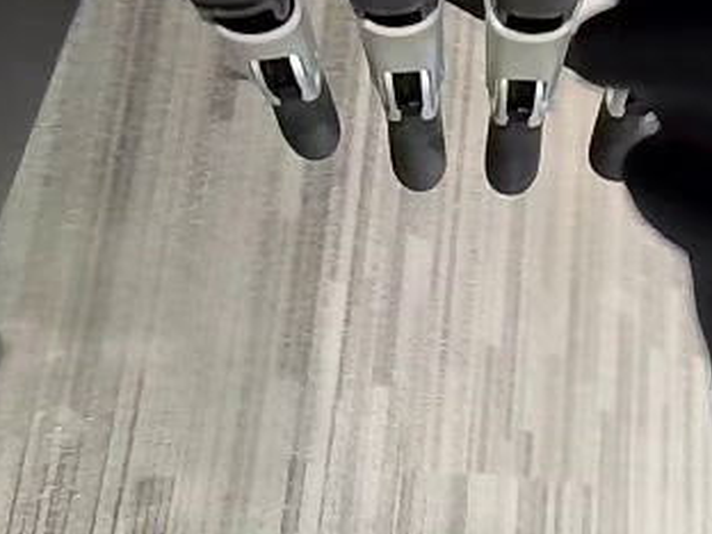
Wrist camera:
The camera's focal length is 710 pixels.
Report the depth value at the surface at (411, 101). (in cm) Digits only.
16.4
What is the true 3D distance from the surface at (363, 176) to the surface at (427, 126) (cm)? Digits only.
58.8
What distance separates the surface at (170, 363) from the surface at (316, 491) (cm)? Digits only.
18.7
